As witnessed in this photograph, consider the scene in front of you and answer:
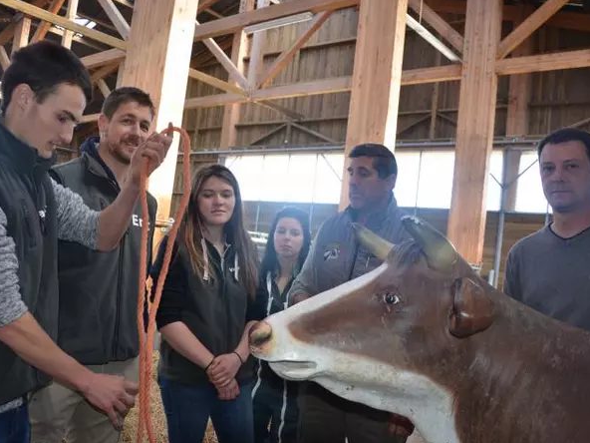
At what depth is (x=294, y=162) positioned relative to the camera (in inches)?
590

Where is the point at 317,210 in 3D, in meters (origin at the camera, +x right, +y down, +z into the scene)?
(0.59, -0.31, 14.39)

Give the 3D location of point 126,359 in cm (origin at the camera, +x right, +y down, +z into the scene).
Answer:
(-62, 51, 194)

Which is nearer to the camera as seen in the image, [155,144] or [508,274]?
[155,144]

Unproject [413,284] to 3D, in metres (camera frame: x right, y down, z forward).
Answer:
(0.30, 0.16, 1.40)

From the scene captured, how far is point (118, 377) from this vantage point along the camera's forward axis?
3.95 feet

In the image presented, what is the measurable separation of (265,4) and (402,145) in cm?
559

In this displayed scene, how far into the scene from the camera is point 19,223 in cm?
121

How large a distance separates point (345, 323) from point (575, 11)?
12969 millimetres

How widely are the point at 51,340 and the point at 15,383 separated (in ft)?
0.59

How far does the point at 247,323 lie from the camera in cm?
220

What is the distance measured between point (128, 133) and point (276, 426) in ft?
5.13

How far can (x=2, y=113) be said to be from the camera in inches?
51.9

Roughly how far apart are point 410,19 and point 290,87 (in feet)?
10.7

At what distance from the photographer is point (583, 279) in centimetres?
184

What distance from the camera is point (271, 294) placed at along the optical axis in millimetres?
2803

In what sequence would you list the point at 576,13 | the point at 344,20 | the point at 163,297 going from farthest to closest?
1. the point at 344,20
2. the point at 576,13
3. the point at 163,297

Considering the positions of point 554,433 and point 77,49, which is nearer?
point 554,433

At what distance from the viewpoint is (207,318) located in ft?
6.69

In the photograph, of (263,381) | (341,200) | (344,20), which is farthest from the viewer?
(344,20)

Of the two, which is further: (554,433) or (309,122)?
(309,122)

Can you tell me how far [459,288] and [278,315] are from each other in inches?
17.8

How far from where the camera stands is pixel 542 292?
1919 millimetres
